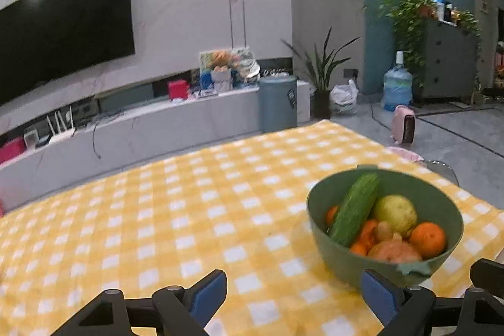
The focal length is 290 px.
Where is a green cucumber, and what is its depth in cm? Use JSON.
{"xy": [352, 214], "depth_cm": 32.4}
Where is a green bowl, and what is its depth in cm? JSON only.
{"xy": [432, 206], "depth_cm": 36.4}
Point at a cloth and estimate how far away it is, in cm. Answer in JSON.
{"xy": [143, 230], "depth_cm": 42.5}
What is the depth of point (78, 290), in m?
0.31
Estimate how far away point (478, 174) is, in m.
1.43
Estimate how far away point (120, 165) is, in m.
1.59
